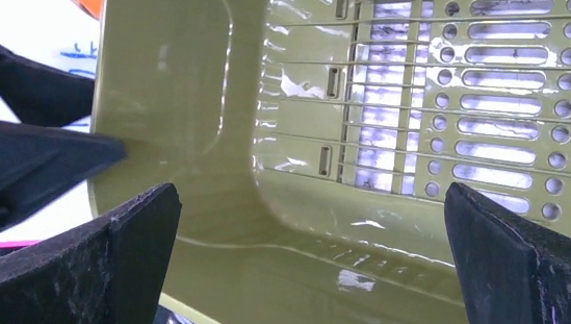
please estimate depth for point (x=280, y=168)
That's 38.4 centimetres.
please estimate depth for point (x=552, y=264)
That's 7.6 centimetres.
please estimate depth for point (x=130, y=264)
That's 11.8 centimetres.
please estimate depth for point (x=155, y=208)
That's 13.3 centimetres.
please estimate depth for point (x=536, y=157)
That's 26.6 centimetres.
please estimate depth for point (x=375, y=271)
That's 28.8 centimetres.
